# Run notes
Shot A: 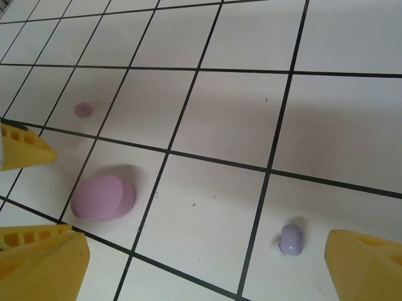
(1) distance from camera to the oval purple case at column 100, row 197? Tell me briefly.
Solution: Maybe 234 millimeters.
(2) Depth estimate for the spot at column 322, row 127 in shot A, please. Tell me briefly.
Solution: Somewhere near 206 millimeters.
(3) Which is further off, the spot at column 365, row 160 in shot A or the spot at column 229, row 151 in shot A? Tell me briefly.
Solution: The spot at column 229, row 151 in shot A is deeper.
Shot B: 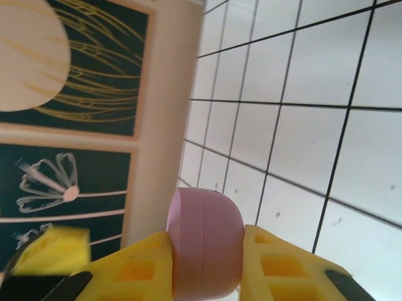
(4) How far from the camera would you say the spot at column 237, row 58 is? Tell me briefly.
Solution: 447 millimeters from the camera.
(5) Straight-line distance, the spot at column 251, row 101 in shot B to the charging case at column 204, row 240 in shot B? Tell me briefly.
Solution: roughly 353 millimeters
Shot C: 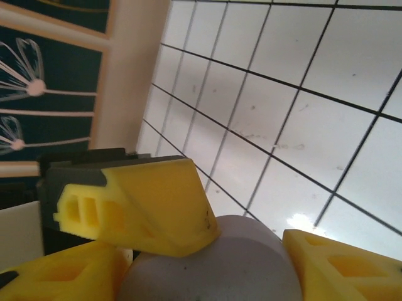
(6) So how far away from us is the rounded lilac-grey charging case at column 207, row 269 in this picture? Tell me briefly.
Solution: Its depth is about 71 millimeters.
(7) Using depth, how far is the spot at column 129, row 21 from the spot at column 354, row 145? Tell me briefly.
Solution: 583 millimeters or so.
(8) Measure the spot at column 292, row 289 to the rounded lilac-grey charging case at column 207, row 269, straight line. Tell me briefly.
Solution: Close to 26 millimeters.
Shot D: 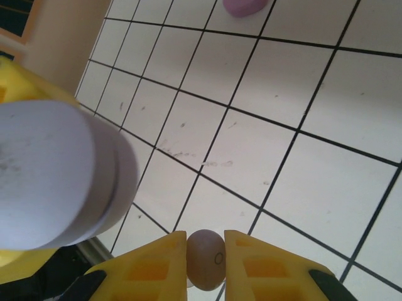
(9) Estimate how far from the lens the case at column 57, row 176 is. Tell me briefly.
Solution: It's about 57 millimeters away.
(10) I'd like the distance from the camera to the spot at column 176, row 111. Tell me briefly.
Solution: Around 390 millimeters.
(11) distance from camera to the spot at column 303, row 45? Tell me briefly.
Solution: 294 millimeters, roughly.
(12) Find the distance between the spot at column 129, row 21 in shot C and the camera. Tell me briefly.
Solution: That's 615 millimeters.
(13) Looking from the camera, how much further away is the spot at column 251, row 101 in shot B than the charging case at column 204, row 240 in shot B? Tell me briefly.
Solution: The gap is 324 millimeters.
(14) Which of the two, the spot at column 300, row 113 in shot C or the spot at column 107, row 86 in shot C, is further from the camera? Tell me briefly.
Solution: The spot at column 107, row 86 in shot C is the farther one.
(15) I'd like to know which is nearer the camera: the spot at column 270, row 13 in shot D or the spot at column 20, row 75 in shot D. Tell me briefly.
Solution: Should be the spot at column 20, row 75 in shot D.
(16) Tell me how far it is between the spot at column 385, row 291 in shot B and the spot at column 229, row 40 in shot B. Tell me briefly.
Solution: My estimate is 439 millimeters.
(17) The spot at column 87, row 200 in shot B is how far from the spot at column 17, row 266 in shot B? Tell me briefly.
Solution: Close to 460 millimeters.
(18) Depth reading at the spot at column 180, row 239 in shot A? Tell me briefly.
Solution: I'd estimate 211 millimeters.
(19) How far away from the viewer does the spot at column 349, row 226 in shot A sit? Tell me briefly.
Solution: 173 millimeters, roughly.
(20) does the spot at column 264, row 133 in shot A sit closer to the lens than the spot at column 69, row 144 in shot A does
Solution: Yes
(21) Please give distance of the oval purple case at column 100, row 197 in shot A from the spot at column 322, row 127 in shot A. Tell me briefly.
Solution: Estimated: 208 millimeters.
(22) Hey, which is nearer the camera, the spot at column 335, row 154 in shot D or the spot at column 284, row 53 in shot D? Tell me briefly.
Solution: The spot at column 335, row 154 in shot D, by the look of it.
